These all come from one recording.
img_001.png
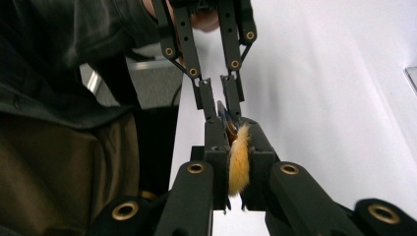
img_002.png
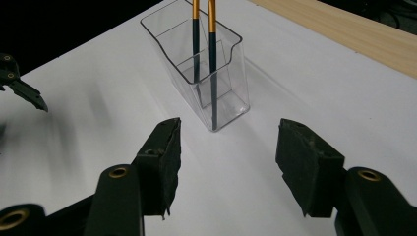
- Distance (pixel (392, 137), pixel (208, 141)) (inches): 7.5
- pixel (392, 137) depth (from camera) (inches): 8.4
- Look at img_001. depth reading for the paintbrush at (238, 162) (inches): 3.0
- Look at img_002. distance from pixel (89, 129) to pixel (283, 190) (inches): 11.1
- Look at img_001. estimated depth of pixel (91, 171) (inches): 12.7
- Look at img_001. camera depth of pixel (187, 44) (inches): 6.2
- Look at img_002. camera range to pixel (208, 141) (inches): 10.2
